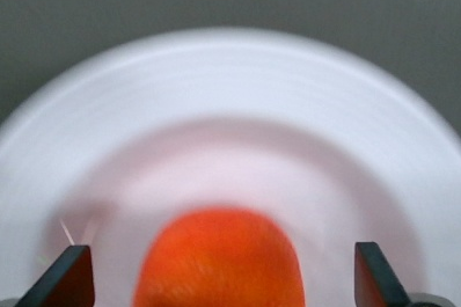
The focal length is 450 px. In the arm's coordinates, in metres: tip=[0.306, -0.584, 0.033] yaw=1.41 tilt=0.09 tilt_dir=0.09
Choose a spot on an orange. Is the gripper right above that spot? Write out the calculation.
Orange: at (218, 306)
Going straight down, the gripper lands at: (225, 273)
Error right in the picture ≈ -0.001 m
Error up in the picture ≈ 0.000 m
Picture right, in the arm's axes = (cos(yaw), sin(yaw)) = (cos(1.41), sin(1.41)) = (0.160, 0.987)
Picture up, in the arm's axes = (-sin(yaw), cos(yaw)) = (-0.987, 0.160)
Move = error right · picture right + error up · picture up = -0.001 · (0.160, 0.987) + 0.000 · (-0.987, 0.160) = (0.000, -0.001) m
Goal = tip + move = (0.306, -0.584) + (0.000, -0.001) = (0.306, -0.585) m
Distance to move = √(0.000² + (-0.001)²) = 0.001 m
Lined up (within 0.02 m)? 0.001 < 0.02, so yes
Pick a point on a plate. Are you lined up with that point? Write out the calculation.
Plate: at (277, 124)
Going straight down, the gripper lands at: (225, 273)
Error right in the picture ≈ 0.021 m
Error up in the picture ≈ 0.050 m
Picture right, in the arm's axes = (cos(yaw), sin(yaw)) = (cos(1.41), sin(1.41)) = (0.160, 0.987)
Picture up, in the arm's axes = (-sin(yaw), cos(yaw)) = (-0.987, 0.160)
Move = error right · picture right + error up · picture up = 0.021 · (0.160, 0.987) + 0.050 · (-0.987, 0.160) = (-0.046, 0.029) m
Goal = tip + move = (0.306, -0.584) + (-0.046, 0.029) = (0.260, -0.555) m
Distance to move = √((-0.046)² + 0.029²) = 0.054 m
Lined up (within 0.02 m)? 0.054 ≥ 0.02, so no
